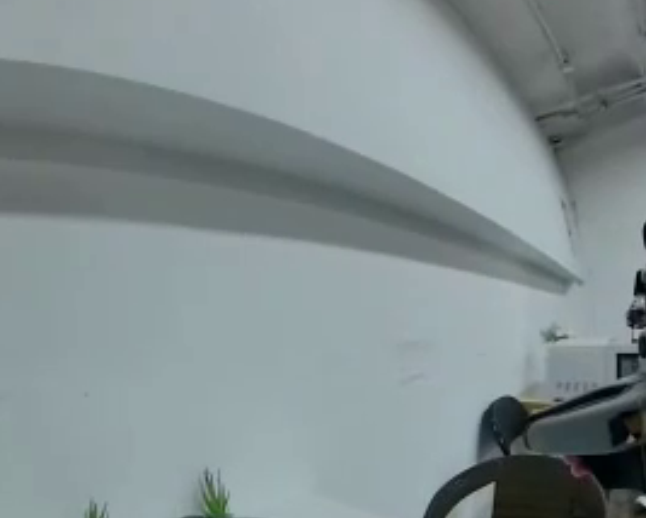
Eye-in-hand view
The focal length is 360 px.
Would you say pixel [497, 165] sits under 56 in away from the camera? No.
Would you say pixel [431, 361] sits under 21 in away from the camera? No.
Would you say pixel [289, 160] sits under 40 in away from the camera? Yes.
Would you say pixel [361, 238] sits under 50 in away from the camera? Yes.
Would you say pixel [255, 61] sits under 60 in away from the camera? Yes.
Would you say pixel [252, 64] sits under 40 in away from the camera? Yes.
